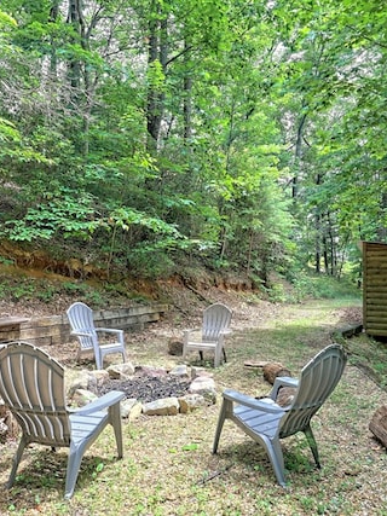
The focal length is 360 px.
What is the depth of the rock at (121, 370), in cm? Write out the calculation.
Edge pixels: (106, 371), (134, 367)
Physical size ≈ 32.9 cm
Apparent size = √((134 - 106)² + (371 - 367)²) = 28 px
Distance = focal length × physical size / apparent size = 360 × 32.9 / 28 = 423.0 cm
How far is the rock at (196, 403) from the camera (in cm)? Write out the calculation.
Edge pixels: (179, 410), (213, 399)
Physical size ≈ 33.5 cm
Apparent size = √((213 - 179)² + (410 - 399)²) = 36 px
Distance = focal length × physical size / apparent size = 360 × 33.5 / 36 = 335.0 cm
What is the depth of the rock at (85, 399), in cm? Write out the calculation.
Edge pixels: (72, 398), (98, 398)
Physical size ≈ 23.9 cm
Apparent size = 98 - 72 = 26 px
Distance = focal length × physical size / apparent size = 360 × 23.9 / 26 = 330.9 cm
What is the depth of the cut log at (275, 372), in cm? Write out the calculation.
Edge pixels: (263, 379), (287, 369)
Physical size ≈ 30.5 cm
Apparent size = √((287 - 263)² + (379 - 369)²) = 26 px
Distance = focal length × physical size / apparent size = 360 × 30.5 / 26 = 422.3 cm
